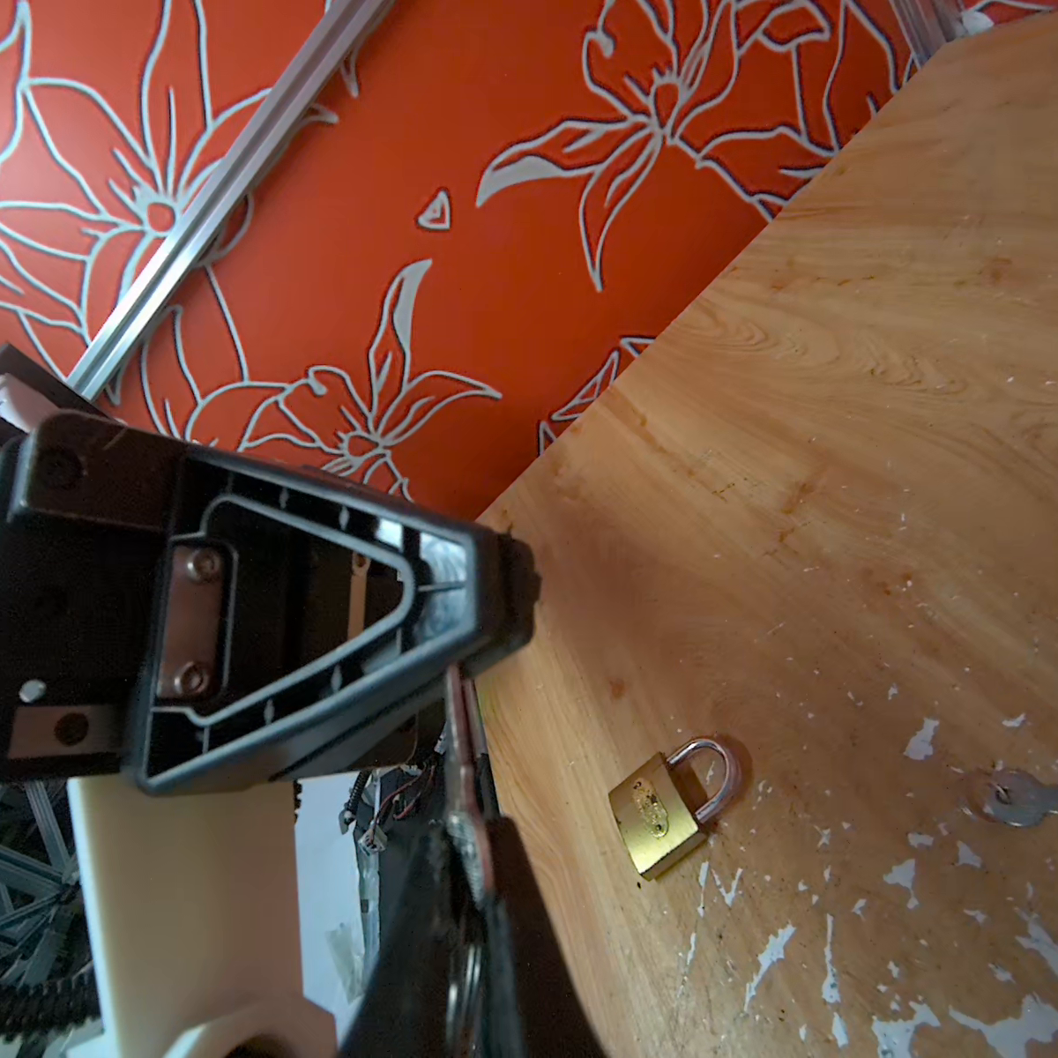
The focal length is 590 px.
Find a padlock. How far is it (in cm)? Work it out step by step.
Location: (661, 831)
Edge pixels: (624, 843), (731, 753)
Size in pixels = sqrt((731 - 624)^2 + (843 - 753)^2) = 140 px
Physical size: about 7.3 cm
Distance = focal length * physical size / size in pixels = 590 * 7.3 / 140 = 30.8 cm
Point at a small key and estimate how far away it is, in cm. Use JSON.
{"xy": [1020, 799], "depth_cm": 22.6}
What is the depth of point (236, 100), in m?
0.580
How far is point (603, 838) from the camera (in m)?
0.348
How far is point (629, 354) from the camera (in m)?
0.734
